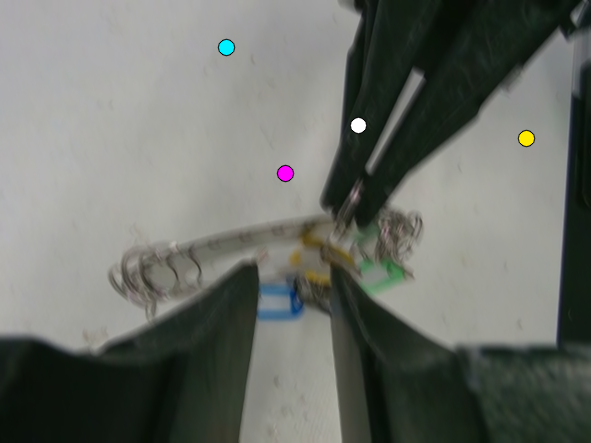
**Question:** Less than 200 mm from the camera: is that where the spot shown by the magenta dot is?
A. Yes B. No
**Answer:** B. No

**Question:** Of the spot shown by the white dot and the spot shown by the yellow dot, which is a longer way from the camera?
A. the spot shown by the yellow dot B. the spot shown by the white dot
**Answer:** A. the spot shown by the yellow dot

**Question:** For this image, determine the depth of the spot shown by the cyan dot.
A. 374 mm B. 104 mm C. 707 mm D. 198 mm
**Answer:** A. 374 mm

